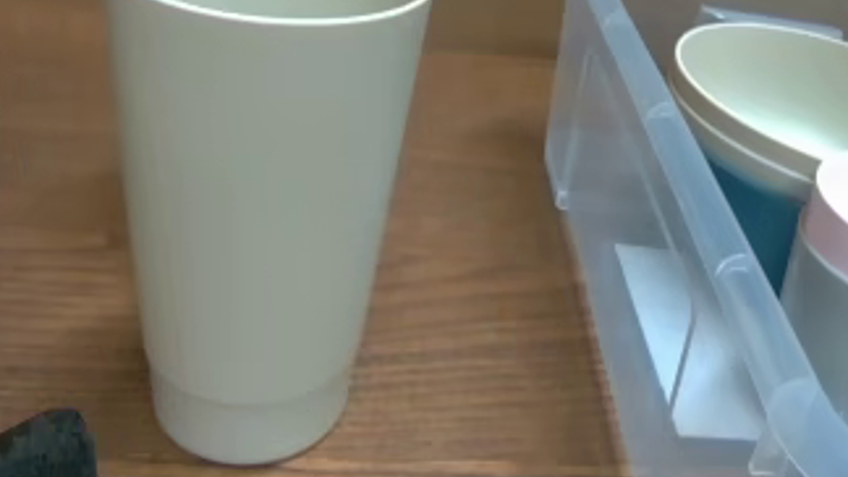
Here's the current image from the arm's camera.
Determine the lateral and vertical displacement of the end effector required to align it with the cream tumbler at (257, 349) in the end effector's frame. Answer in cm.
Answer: In the gripper's frame, pointing the fingers straight at the cream tumbler at (257, 349) calls for a shift of 7.8 cm to the left and 9.3 cm down.
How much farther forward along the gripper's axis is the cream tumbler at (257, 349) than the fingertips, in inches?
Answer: Along the gripper's pointing direction, the cream tumbler at (257, 349) lies ahead of the fingertips by 5.2 in.
